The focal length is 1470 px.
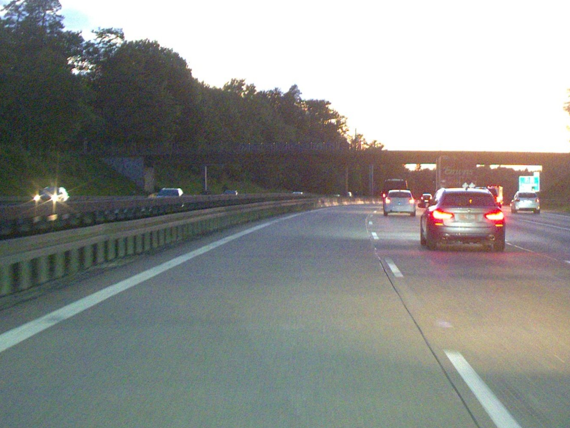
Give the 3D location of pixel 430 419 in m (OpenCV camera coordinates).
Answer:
(0.93, 1.31, 9.44)

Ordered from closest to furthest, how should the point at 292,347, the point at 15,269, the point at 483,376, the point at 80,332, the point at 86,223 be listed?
the point at 483,376 → the point at 292,347 → the point at 80,332 → the point at 15,269 → the point at 86,223

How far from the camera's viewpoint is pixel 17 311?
1694 cm

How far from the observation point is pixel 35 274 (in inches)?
847

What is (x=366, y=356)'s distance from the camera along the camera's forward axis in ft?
42.2

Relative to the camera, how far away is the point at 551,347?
13.7 meters

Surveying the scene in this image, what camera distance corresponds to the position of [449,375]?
1154 cm

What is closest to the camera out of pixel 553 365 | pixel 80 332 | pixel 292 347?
pixel 553 365

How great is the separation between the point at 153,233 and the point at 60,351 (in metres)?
20.7

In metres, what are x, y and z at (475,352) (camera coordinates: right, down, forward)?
(1.72, 1.24, 13.27)

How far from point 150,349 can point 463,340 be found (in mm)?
3067

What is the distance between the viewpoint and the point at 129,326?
15.0m

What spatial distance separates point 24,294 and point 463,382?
951 cm

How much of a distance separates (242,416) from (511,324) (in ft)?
22.9

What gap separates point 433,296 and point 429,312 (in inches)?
94.5

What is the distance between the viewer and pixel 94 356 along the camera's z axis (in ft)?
41.3

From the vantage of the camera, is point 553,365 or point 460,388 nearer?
point 460,388

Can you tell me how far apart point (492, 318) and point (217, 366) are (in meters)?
5.40

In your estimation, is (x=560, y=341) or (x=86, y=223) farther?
(x=86, y=223)

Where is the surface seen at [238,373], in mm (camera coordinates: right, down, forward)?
(-366, 1253, 11673)

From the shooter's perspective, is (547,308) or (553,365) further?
(547,308)

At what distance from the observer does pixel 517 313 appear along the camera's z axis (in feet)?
56.5

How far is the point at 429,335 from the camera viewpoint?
1457 centimetres
